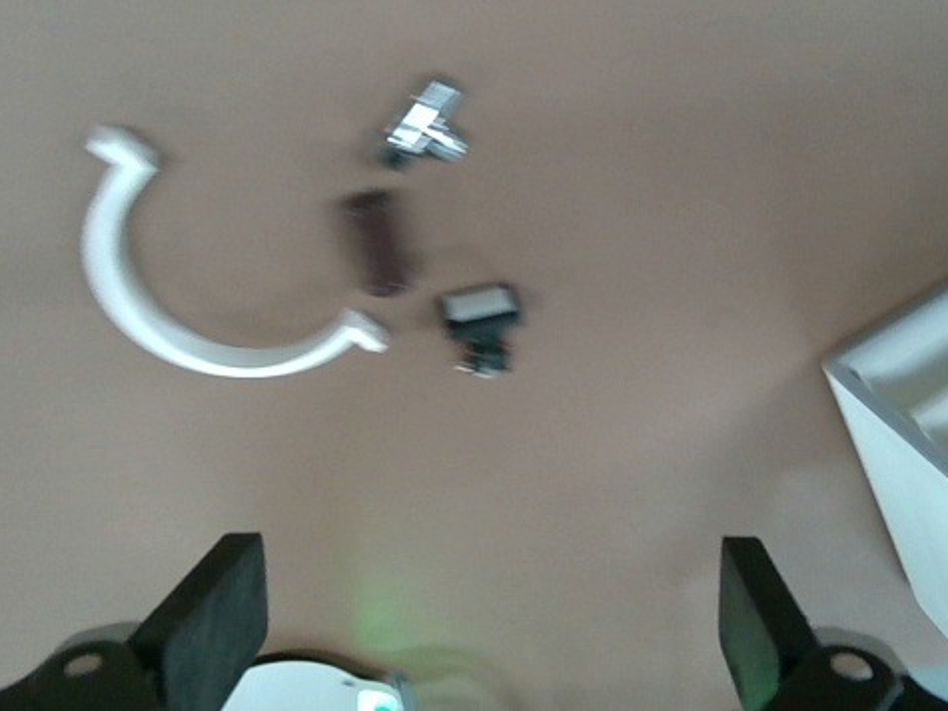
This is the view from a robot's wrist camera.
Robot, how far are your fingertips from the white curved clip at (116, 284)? around 37.9 centimeters
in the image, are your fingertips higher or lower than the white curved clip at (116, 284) lower
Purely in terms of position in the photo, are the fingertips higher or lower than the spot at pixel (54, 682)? higher
